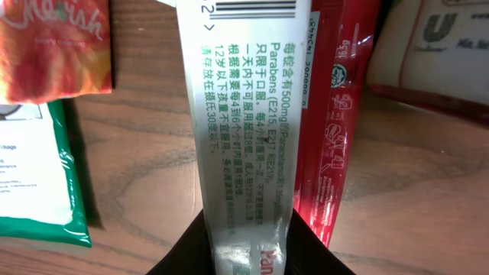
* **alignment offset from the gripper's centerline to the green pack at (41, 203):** 11.7 centimeters left, then 2.4 centimeters down
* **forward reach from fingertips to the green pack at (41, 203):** 4.2 centimeters
